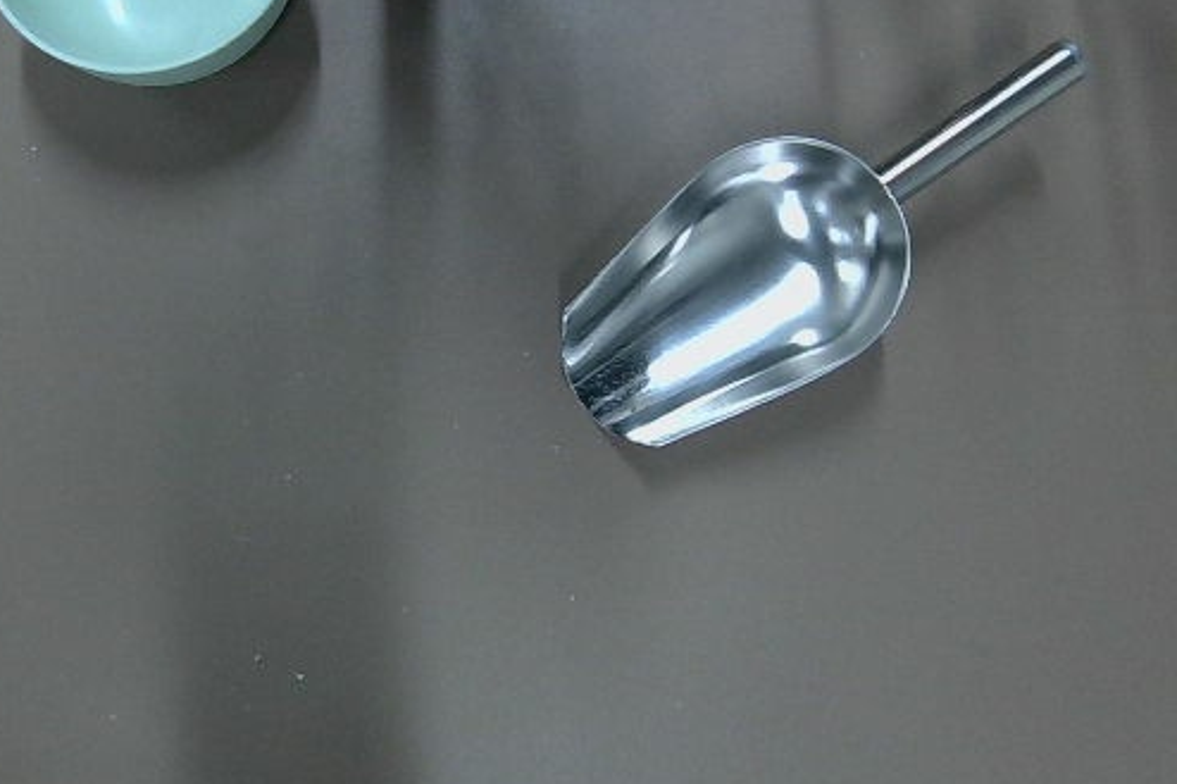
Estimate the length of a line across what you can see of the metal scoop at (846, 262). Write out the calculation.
Actual size ≈ 8.8 cm
Edge pixels: (785, 139), (882, 333)
Apparent size = √((882 − 785)² + (333 − 139)²) = 217 px
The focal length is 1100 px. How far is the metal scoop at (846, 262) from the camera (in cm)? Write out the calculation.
Depth = focal length × actual size / apparent size = 1100 × 8.8 / 217 = 44.6 cm
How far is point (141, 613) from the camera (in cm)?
46.4
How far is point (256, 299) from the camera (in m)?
0.484
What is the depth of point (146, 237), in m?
0.489
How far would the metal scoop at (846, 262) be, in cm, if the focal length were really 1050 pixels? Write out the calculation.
Depth = focal length × actual size / apparent size = 1050 × 8.8 / 217 = 42.6 cm
